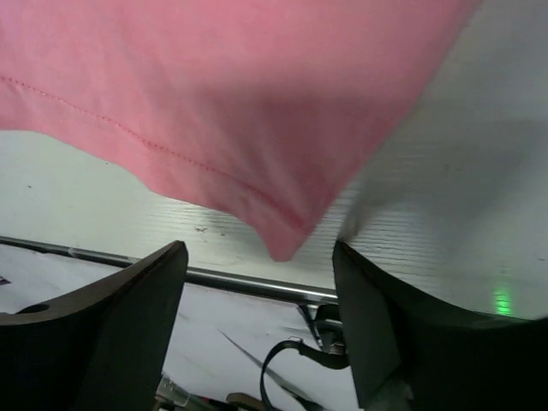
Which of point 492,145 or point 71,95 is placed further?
point 71,95

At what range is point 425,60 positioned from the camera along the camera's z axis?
77 millimetres

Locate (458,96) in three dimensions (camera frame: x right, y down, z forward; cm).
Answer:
(4.5, -2.8, 8.2)

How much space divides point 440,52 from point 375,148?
0.032 metres

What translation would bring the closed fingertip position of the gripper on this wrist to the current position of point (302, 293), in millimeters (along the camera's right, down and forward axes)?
(23, 31, 44)

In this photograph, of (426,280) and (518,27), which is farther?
(426,280)

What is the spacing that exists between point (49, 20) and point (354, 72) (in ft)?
0.298

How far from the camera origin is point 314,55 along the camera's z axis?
0.084 meters

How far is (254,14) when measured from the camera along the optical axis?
0.263 ft

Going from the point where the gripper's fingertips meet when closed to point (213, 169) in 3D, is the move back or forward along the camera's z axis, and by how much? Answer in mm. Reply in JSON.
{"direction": "back", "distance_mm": 20}

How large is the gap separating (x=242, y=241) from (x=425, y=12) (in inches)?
4.84

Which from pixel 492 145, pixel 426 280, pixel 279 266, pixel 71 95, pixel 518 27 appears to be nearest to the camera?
pixel 518 27

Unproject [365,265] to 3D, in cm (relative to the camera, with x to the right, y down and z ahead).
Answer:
(3.0, 1.8, 11.0)

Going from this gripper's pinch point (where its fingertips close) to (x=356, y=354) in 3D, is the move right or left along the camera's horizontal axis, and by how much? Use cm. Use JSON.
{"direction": "right", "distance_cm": 3.2}

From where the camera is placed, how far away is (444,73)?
78 mm

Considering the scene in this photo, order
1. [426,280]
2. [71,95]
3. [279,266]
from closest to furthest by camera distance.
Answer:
[71,95] → [426,280] → [279,266]

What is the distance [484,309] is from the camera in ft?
0.496

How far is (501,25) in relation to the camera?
0.068 meters

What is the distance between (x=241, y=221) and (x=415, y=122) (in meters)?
0.087

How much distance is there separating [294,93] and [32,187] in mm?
174

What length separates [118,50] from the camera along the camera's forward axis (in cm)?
10.0

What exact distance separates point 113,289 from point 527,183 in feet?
0.388

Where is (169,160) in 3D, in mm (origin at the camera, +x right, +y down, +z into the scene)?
(-42, -20, 133)

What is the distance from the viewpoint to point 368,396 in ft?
0.299

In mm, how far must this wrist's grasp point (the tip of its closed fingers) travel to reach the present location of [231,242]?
27

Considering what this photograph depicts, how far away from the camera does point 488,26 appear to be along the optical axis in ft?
0.226

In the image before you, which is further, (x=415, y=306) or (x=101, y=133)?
(x=101, y=133)
